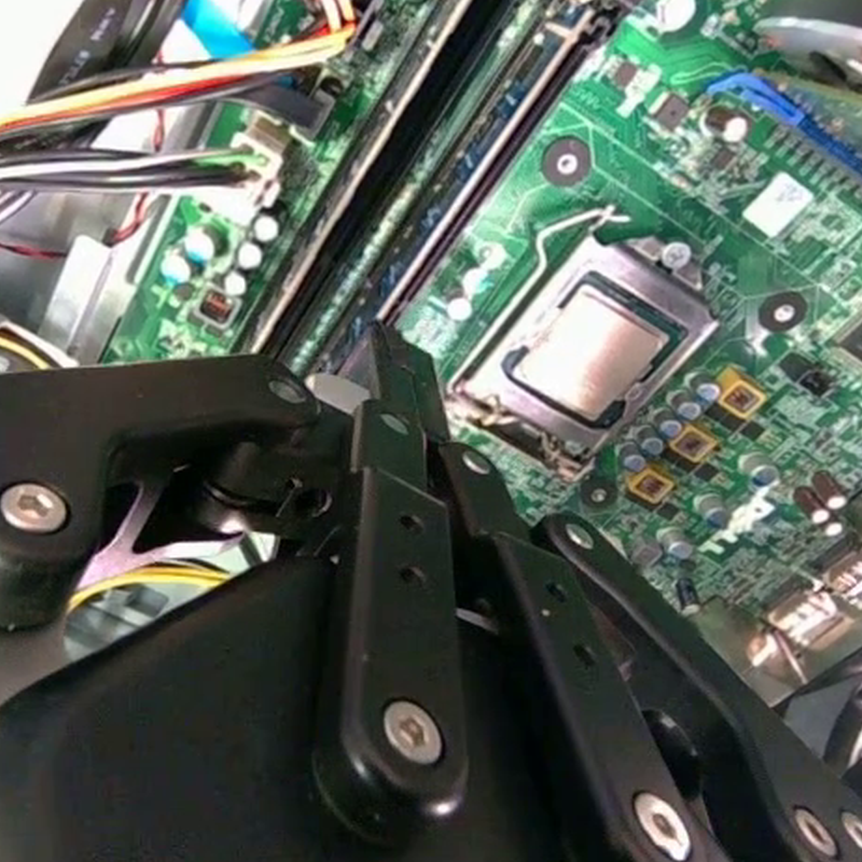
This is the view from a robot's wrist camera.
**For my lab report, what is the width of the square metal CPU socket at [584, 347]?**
Around 2.5 inches across.

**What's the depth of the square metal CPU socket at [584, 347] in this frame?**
Approximately 8.0 inches.

